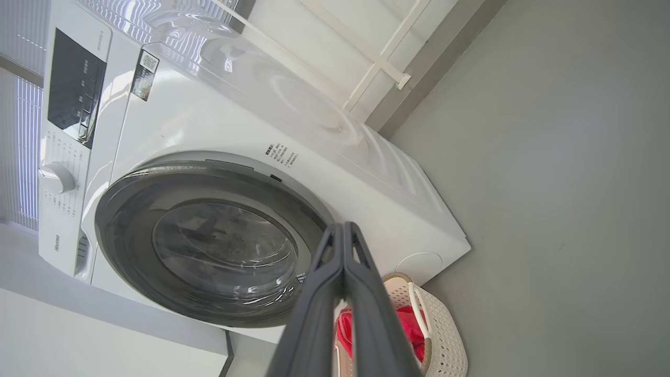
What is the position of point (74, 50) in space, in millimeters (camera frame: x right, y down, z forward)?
(-349, -216, 328)

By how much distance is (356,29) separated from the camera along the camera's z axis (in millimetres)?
1122

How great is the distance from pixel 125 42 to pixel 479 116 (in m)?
0.86

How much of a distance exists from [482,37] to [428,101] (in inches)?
11.46

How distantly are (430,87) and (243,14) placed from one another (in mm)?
854

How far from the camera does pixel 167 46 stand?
36.4 centimetres

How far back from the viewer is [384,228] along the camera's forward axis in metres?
0.52

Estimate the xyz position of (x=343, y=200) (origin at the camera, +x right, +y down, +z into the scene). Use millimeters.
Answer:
(18, -19, 474)

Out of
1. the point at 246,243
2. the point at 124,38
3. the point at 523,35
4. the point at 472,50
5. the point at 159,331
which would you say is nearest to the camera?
the point at 124,38

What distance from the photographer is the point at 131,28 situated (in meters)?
0.34

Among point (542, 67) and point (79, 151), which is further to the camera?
point (542, 67)

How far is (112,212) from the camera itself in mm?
425

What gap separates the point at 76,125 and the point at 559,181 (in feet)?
2.81

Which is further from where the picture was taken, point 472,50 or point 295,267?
point 472,50

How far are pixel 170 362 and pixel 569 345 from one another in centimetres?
205.7

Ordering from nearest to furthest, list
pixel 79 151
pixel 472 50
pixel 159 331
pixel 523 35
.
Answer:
pixel 79 151
pixel 523 35
pixel 472 50
pixel 159 331

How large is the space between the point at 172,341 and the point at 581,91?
223.8 centimetres

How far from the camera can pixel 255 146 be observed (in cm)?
41.1

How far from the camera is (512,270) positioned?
496mm

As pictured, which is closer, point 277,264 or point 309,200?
point 309,200

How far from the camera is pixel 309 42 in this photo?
1.13 meters

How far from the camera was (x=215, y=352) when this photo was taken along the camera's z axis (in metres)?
1.73

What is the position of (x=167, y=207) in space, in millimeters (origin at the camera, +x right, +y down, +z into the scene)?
(-292, -6, 451)
